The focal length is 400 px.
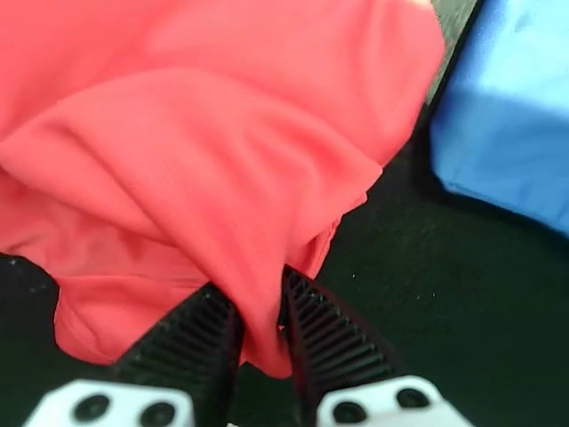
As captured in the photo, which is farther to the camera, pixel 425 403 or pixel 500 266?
pixel 500 266

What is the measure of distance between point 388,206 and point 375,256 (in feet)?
0.099

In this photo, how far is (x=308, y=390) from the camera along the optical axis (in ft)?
0.271

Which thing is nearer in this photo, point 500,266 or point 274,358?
point 274,358

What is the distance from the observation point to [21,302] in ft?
0.801

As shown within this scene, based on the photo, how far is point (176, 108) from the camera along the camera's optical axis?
0.128 m

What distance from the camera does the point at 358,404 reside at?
2.95 inches

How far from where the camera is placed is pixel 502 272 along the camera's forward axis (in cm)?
23.1

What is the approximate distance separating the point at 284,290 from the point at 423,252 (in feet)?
0.430

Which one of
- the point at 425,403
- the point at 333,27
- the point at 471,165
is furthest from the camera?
the point at 471,165

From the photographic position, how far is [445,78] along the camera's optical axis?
0.186 m

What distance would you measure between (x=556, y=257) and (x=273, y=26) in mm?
201

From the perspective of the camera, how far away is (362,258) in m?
0.229

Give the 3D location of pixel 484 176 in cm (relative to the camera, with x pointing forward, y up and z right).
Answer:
(17.8, 1.4, 9.0)

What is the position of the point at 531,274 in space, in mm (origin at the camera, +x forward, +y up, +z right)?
(231, -38, 143)

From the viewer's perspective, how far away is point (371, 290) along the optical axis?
0.236m

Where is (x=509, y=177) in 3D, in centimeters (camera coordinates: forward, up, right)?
(17.8, 1.4, 10.1)

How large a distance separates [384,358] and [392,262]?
14.7 centimetres

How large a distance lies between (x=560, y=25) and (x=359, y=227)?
125 millimetres

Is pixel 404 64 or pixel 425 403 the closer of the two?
pixel 425 403

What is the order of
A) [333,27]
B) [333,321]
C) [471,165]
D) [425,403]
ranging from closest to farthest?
[425,403]
[333,321]
[333,27]
[471,165]

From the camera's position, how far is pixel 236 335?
107 mm
